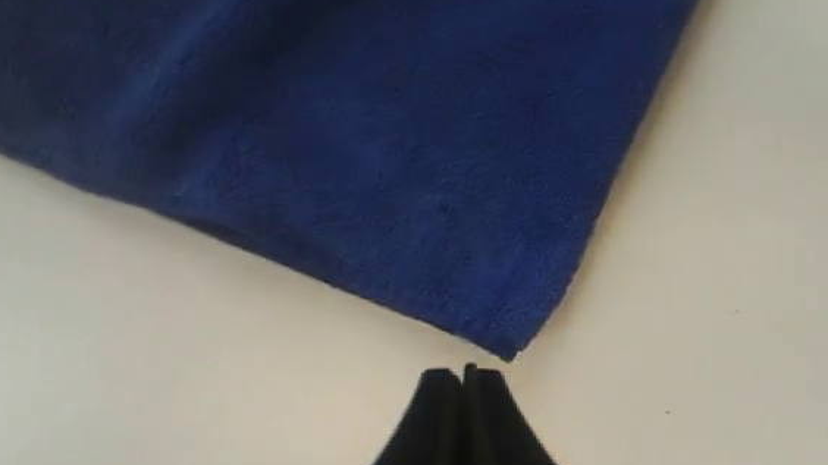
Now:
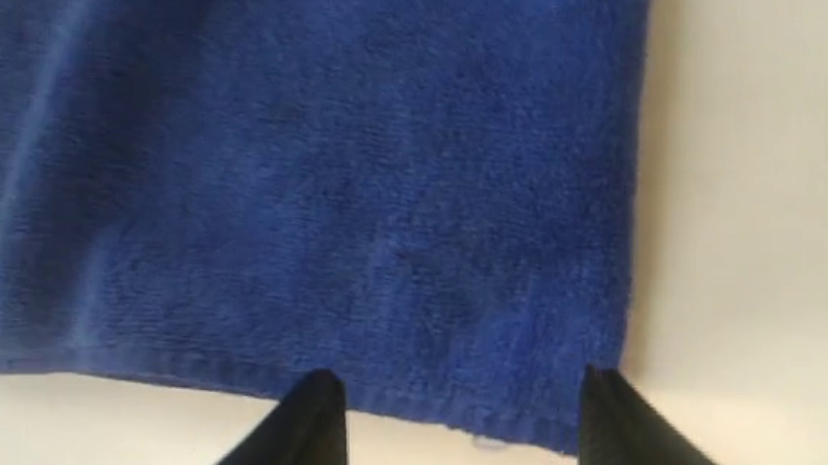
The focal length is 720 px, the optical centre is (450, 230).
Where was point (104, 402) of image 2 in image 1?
[151, 245]
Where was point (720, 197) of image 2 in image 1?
[640, 235]
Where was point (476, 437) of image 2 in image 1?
[438, 342]
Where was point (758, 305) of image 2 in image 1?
[640, 306]
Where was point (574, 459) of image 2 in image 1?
[498, 372]
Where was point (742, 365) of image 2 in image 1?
[619, 339]
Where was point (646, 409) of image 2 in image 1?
on the gripper
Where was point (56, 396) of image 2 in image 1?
[107, 229]
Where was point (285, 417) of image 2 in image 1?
on the gripper
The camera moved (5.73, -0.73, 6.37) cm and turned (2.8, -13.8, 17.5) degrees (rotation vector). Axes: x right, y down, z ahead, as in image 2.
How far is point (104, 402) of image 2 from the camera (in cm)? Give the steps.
In image 1: (151, 245)
Lens distortion: small
Without the rotation = (151, 245) rotated by (-2.8, 13.8, -17.5) degrees = (358, 336)
Shift in x = 358 − 104 = 254 px
Pixels from centre = 358 − 450 = -92 px
Depth = (focal length × move right − pixels from centre × move ahead) ÷ shift = (720 × 5.73 − (-92) × 6.37) ÷ 254 = (4125.6 − (-586.04)) ÷ 254 = 4711.64 ÷ 254 = 18.5 cm
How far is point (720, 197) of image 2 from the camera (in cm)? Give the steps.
In image 1: (640, 235)
Lens distortion: small
Without the rotation = (640, 235) rotated by (-2.8, 13.8, -17.5) degrees = (837, 181)
Shift in x = 837 − 720 = 117 px
Pixels from centre = 837 − 450 = 387 px
Depth = (focal length × move right − pixels from centre × move ahead) ÷ shift = (720 × 5.73 − 387 × 6.37) ÷ 117 = (4125.6 − 2465.19) ÷ 117 = 1660.41 ÷ 117 = 14.2 cm
